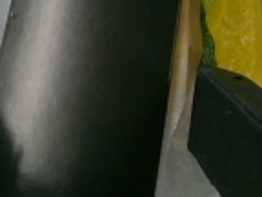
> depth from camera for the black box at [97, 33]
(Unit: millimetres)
114 mm.
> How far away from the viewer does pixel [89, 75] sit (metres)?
0.112 m.
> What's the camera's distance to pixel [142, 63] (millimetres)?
114 mm.
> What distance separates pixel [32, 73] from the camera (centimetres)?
11.0 cm.
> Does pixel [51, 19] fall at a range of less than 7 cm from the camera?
No.
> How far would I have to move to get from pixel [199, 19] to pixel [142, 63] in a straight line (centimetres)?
2.4 cm.
